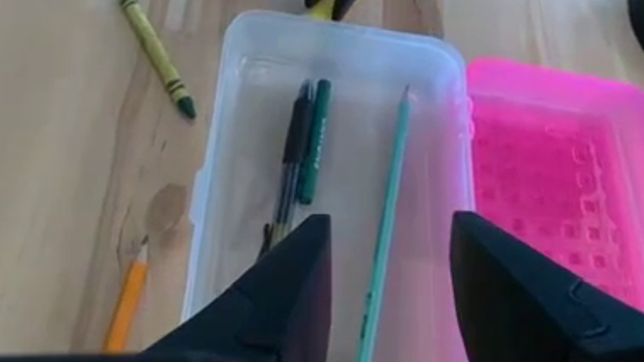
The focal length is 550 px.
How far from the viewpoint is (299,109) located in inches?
11.96

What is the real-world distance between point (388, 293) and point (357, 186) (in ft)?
0.191

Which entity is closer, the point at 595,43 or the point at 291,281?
the point at 291,281

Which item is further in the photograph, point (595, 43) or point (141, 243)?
point (595, 43)

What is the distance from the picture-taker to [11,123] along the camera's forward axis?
0.270 metres

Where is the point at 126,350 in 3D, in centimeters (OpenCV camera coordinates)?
(-8.5, 7.3, 24.6)

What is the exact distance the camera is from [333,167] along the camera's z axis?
0.300 m

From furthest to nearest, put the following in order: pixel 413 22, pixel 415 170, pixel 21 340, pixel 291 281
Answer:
pixel 413 22
pixel 415 170
pixel 21 340
pixel 291 281

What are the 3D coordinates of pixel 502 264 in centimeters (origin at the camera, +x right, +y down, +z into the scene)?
(2.6, 1.2, 7.8)

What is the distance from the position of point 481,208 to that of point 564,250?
53 millimetres

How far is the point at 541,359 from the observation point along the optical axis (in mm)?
66

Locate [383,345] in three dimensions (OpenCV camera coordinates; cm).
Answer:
(3.0, 7.9, 27.2)

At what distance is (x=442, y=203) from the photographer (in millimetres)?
297

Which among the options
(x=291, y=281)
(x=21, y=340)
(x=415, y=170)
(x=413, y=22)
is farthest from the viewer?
(x=413, y=22)

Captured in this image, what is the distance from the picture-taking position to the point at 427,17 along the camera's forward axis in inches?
14.06

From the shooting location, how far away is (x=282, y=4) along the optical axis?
334mm

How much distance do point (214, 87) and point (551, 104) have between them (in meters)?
0.208

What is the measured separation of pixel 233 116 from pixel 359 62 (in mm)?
77

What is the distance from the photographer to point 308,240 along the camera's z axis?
0.091 meters

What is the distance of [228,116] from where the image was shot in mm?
297

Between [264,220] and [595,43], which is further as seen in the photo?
[595,43]

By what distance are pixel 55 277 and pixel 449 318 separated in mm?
187

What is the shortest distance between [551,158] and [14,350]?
0.978ft
